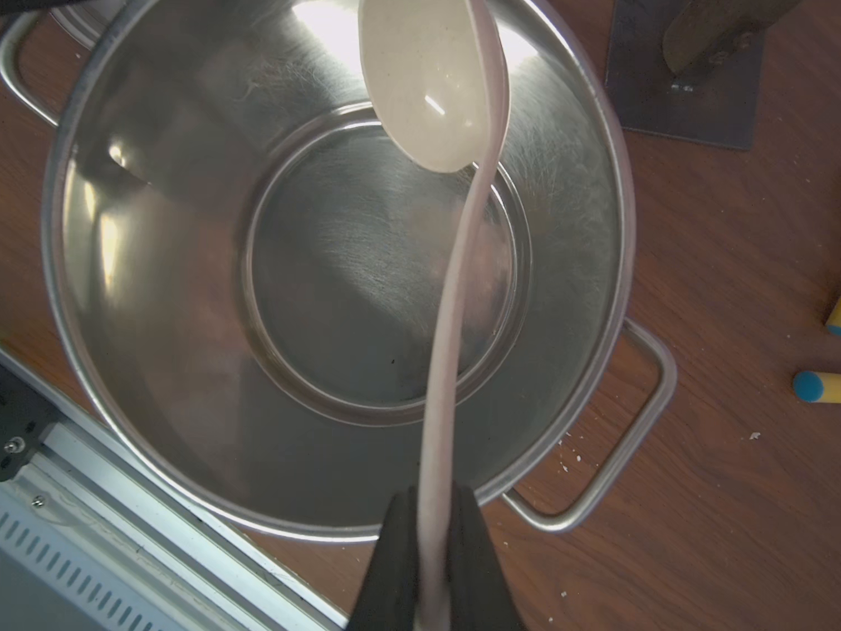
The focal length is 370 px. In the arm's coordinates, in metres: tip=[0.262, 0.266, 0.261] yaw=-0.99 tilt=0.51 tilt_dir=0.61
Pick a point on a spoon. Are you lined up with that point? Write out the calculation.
Spoon: at (430, 52)
Where the gripper would land: (431, 515)
Gap right in the picture: about 0.000 m
Gap up in the picture: about 0.148 m
Picture right, in the arm's axes = (cos(yaw), sin(yaw)) = (cos(-0.99), sin(-0.99)) = (0.549, -0.836)
Picture up, in the arm's axes = (-sin(yaw), cos(yaw)) = (0.836, 0.549)
Move = gap right * picture right + gap up * picture up = 0.000 * (0.549, -0.836) + 0.148 * (0.836, 0.549) = (0.124, 0.081) m
Target = tip + move = (0.262, 0.266) + (0.124, 0.081) = (0.386, 0.347) m
Distance to move = sqrt(0.124^2 + 0.081^2) = 0.148 m
Lined up (within 0.02 m)? 0.148 >= 0.02, so no
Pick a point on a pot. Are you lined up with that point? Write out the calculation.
Pot: at (249, 233)
Where the gripper would land: (431, 515)
Gap right in the picture: about -0.150 m
Gap up in the picture: about 0.114 m
Picture right, in the arm's axes = (cos(yaw), sin(yaw)) = (cos(-0.99), sin(-0.99)) = (0.549, -0.836)
Picture up, in the arm's axes = (-sin(yaw), cos(yaw)) = (0.836, 0.549)
Move = gap right * picture right + gap up * picture up = -0.150 * (0.549, -0.836) + 0.114 * (0.836, 0.549) = (0.013, 0.188) m
Target = tip + move = (0.262, 0.266) + (0.013, 0.188) = (0.275, 0.454) m
Distance to move = sqrt(0.013^2 + 0.188^2) = 0.188 m
Lined up (within 0.02 m)? 0.188 >= 0.02, so no
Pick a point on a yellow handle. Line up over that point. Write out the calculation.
Yellow handle: at (828, 388)
Where the gripper would land: (431, 515)
Gap right in the picture: about 0.340 m
Gap up in the picture: about -0.005 m (measured in the arm's xy plane; from this camera angle, the point appears above the landing spot)
Picture right, in the arm's axes = (cos(yaw), sin(yaw)) = (cos(-0.99), sin(-0.99)) = (0.549, -0.836)
Picture up, in the arm's axes = (-sin(yaw), cos(yaw)) = (0.836, 0.549)
Move = gap right * picture right + gap up * picture up = 0.340 * (0.549, -0.836) + (-0.005) * (0.836, 0.549) = (0.182, -0.287) m
Target = tip + move = (0.262, 0.266) + (0.182, -0.287) = (0.444, -0.021) m
Distance to move = sqrt(0.182^2 + (-0.287)^2) = 0.340 m
Lined up before the move (within 0.02 m)? 0.340 >= 0.02, so no
